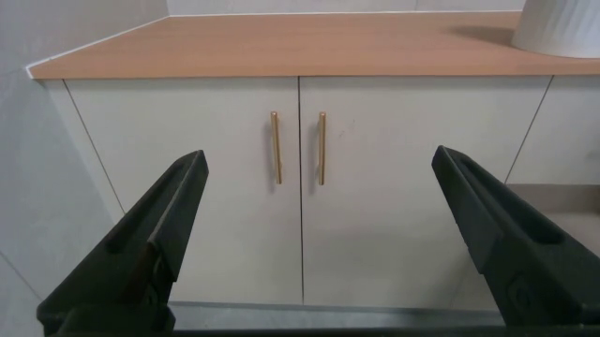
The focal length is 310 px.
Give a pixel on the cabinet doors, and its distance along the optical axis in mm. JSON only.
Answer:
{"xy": [300, 178], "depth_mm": 575}

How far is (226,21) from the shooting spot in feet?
2.64

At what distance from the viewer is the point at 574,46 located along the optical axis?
439 mm

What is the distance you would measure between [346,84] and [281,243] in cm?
38.4

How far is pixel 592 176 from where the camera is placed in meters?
0.55

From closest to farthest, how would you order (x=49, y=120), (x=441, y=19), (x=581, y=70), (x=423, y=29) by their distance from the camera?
(x=581, y=70) < (x=49, y=120) < (x=423, y=29) < (x=441, y=19)

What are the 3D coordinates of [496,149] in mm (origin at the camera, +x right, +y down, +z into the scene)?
(339, -39, 523)

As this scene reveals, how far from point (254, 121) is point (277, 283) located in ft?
1.48

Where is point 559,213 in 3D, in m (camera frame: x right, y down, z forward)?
(0.526, 0.085, 0.613)

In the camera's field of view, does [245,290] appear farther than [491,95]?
Yes

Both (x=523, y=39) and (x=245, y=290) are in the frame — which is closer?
(x=523, y=39)

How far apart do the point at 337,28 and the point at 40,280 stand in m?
0.75

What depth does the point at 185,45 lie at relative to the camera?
573 millimetres

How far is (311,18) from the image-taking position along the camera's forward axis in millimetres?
823

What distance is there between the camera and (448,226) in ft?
2.09

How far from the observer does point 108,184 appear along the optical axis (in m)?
0.60

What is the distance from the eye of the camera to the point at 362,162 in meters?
0.55

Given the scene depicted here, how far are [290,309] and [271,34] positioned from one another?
2.493 ft
